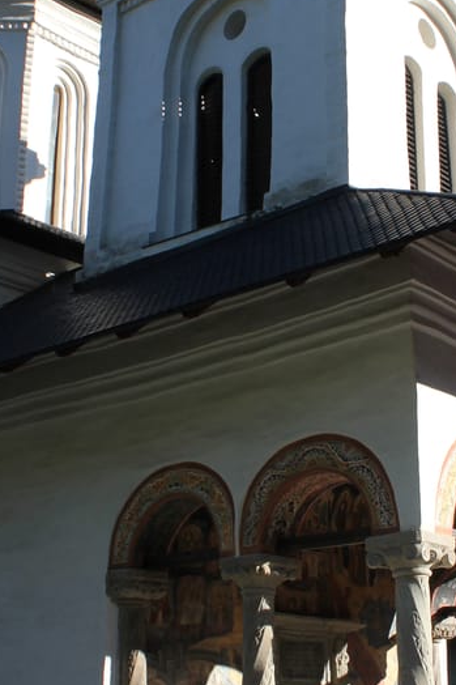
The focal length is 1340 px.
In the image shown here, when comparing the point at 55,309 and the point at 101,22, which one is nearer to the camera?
the point at 55,309

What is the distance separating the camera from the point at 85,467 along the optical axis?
9777mm

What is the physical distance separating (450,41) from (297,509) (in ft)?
16.9

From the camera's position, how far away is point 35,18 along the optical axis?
14627 millimetres

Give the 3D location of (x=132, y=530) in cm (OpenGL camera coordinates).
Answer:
(-65, -129, -927)

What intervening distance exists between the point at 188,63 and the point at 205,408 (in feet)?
13.7

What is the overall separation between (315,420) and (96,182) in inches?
182

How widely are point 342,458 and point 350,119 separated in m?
3.15

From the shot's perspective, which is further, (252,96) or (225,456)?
(252,96)

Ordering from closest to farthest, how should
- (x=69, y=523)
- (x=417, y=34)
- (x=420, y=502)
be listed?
(x=420, y=502) → (x=69, y=523) → (x=417, y=34)

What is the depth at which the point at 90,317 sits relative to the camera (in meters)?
9.42

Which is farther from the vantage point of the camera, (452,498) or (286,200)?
(286,200)

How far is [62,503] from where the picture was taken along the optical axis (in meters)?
9.85

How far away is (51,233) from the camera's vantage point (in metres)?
12.7

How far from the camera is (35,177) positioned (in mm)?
14339

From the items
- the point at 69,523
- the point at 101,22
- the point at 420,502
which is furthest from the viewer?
the point at 101,22

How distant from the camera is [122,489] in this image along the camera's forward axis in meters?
9.43

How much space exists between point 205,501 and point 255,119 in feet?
12.7

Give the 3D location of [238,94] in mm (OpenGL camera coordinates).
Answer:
(90, 2093, -11356)

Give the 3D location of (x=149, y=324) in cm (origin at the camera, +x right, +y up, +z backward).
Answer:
(-53, 12, -909)

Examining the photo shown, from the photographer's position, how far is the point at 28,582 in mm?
9894

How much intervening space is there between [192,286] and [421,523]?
2.18m

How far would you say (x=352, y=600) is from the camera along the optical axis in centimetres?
1119
